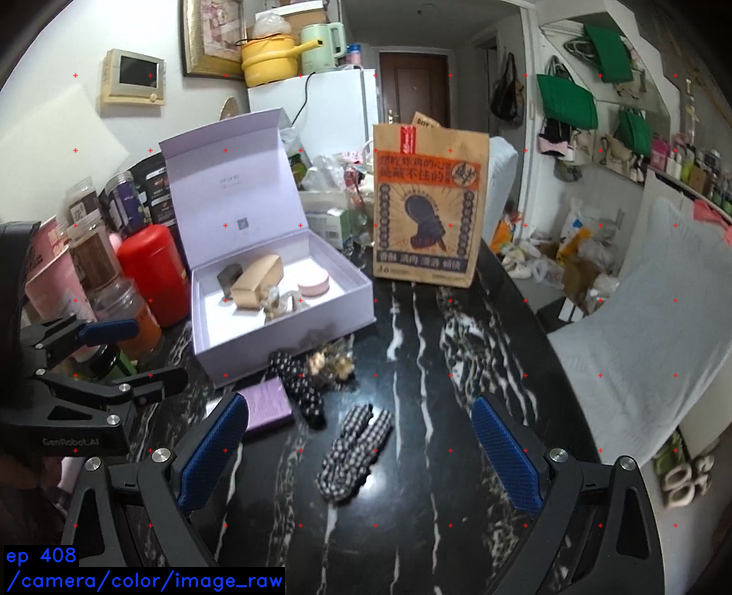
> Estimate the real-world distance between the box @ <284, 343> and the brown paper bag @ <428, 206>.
I'd say 25.8 centimeters.
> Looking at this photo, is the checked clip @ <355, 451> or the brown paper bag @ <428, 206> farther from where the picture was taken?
The brown paper bag.
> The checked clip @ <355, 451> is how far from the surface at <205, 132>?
Roughly 51.9 centimeters in a straight line.
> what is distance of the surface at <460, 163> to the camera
Estimated at 30.3 centimeters.
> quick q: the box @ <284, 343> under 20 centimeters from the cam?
no
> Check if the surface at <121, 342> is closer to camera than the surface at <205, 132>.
yes
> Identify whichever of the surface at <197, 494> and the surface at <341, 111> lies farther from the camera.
My answer is the surface at <341, 111>.
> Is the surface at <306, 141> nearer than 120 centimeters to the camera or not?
yes
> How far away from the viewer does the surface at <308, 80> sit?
The depth is 78.9 centimeters.
